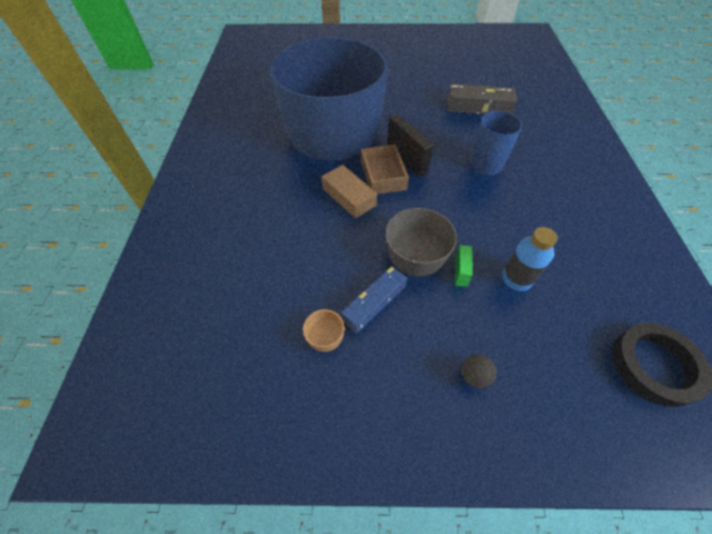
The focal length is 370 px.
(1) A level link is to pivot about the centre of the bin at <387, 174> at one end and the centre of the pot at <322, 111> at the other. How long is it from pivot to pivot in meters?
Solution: Approx. 0.172 m
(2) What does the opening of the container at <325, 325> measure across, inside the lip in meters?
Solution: Approx. 0.053 m
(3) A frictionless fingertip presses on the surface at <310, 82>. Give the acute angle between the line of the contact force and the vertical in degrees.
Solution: Approx. 84 deg
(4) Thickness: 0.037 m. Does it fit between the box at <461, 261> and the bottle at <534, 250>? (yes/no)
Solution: Yes
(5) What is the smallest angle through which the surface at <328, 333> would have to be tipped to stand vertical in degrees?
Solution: Approx. 90 deg
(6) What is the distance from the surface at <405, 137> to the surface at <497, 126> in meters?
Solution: Approx. 0.178 m
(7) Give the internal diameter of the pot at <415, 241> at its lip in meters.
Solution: Approx. 0.106 m
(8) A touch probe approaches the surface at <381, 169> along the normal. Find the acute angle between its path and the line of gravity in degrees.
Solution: Approx. 0 deg
